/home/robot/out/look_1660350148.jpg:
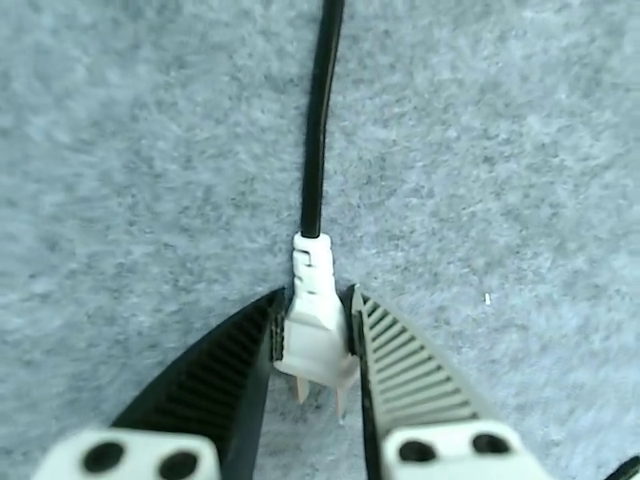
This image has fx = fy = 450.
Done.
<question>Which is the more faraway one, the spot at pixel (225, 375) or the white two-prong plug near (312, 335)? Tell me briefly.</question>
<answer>The white two-prong plug near (312, 335) is the farther one.</answer>
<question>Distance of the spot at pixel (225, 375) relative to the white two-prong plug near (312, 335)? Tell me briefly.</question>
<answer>Estimated: 33 mm.</answer>
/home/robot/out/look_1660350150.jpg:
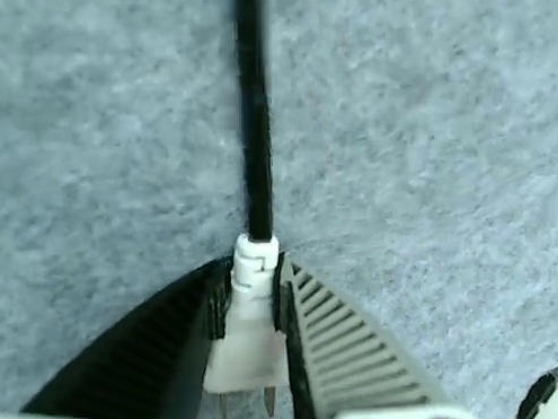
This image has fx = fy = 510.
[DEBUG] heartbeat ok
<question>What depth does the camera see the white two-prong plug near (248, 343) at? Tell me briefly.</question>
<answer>Maybe 129 mm.</answer>
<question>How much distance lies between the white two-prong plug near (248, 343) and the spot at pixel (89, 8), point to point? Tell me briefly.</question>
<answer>I'd say 86 mm.</answer>
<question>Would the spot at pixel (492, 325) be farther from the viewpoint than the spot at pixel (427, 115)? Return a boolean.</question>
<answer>true</answer>
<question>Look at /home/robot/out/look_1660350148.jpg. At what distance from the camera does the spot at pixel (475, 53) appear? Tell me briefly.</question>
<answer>About 95 mm.</answer>
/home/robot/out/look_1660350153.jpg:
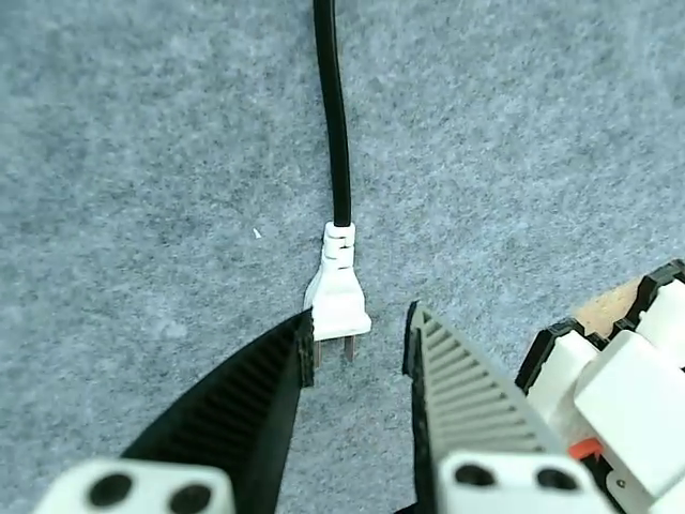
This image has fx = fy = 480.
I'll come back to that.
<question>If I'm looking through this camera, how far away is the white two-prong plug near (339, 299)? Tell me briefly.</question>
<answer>The depth is 162 mm.</answer>
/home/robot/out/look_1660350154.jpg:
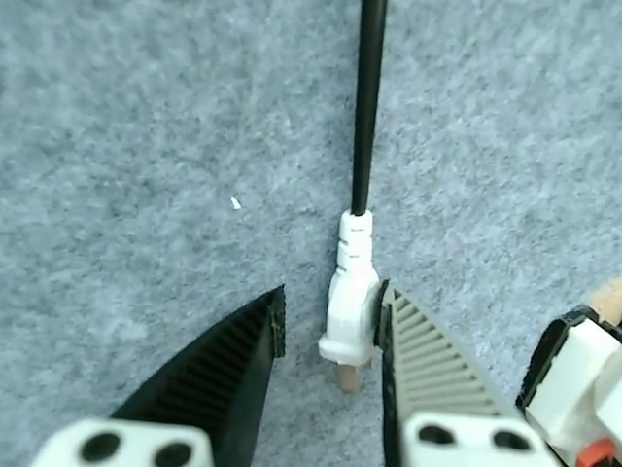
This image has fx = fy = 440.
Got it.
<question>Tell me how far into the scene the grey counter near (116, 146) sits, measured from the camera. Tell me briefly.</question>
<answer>89 mm, roughly.</answer>
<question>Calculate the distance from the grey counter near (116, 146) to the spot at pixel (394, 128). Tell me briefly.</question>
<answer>Somewhere around 63 mm.</answer>
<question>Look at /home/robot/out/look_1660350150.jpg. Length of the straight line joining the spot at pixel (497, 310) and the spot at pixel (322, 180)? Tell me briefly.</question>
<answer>Estimated: 91 mm.</answer>
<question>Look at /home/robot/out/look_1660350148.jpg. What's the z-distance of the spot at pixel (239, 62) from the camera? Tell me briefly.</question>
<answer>The spot at pixel (239, 62) sits about 87 mm away.</answer>
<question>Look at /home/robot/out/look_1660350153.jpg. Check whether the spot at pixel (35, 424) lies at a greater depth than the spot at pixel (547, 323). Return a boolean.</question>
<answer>false</answer>
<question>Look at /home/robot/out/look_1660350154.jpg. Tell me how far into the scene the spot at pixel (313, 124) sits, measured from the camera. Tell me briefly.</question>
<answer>Maybe 101 mm.</answer>
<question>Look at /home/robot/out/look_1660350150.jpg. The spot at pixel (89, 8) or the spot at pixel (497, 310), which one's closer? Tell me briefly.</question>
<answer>That's the spot at pixel (89, 8).</answer>
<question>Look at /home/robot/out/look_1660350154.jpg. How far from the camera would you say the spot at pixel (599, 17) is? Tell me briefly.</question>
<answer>Around 112 mm.</answer>
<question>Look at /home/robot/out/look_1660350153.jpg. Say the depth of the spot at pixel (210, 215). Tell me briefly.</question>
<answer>Somewhere near 137 mm.</answer>
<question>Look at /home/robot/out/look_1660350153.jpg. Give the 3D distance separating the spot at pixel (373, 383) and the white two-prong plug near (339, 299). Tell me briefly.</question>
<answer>About 55 mm, straight-line.</answer>
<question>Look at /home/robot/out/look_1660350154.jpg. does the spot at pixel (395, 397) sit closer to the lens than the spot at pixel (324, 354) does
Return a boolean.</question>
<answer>true</answer>
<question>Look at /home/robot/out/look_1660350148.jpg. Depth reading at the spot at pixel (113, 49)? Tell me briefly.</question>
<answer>It's about 82 mm away.</answer>
